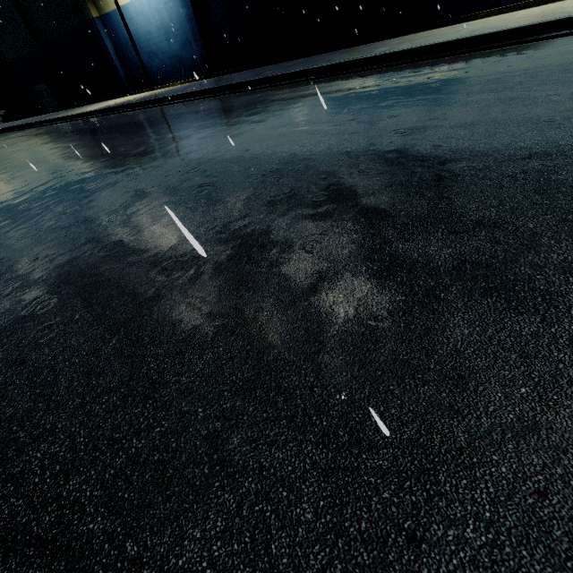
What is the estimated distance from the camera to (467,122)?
11.1ft

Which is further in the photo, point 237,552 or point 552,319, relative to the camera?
point 552,319

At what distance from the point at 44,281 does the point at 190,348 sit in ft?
6.18

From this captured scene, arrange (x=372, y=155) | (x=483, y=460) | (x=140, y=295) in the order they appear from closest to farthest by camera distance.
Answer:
(x=483, y=460) → (x=140, y=295) → (x=372, y=155)

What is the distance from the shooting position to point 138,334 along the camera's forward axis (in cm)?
174

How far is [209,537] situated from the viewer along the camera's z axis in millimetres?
935

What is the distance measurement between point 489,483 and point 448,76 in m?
6.94

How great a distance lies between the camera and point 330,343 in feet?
4.63

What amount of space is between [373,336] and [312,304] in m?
0.39

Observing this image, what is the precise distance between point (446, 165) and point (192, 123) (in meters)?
6.99

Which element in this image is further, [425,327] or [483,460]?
[425,327]

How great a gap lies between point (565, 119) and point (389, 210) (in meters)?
2.34

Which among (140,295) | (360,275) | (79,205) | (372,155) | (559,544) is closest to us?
(559,544)

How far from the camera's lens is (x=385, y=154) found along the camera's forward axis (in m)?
3.13

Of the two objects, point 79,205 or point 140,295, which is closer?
point 140,295

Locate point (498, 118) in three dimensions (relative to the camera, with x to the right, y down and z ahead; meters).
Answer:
(2.41, -1.91, 3.26)

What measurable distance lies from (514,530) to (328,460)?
0.54 meters

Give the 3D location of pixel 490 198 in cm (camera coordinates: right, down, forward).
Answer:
(148, -64, 208)

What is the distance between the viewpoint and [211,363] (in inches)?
57.6

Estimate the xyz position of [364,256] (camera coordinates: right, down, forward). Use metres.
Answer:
(0.51, -0.20, 1.87)

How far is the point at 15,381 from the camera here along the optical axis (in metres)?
1.65

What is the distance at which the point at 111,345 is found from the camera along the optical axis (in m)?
1.72

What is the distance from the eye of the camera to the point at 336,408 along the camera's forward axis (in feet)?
3.83
